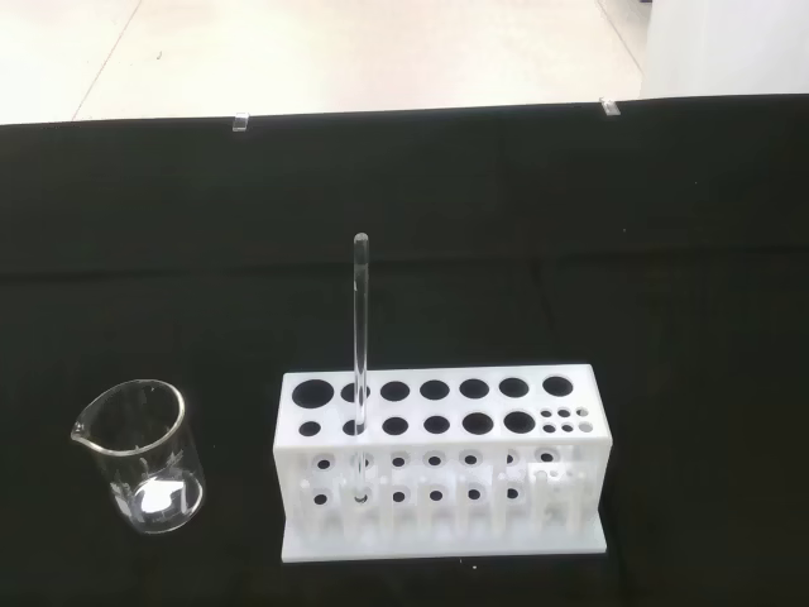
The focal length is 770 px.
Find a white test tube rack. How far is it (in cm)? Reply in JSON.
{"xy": [436, 474], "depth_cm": 53.9}
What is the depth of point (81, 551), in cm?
56.0
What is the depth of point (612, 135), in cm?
100.5
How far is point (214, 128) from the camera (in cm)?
103.7
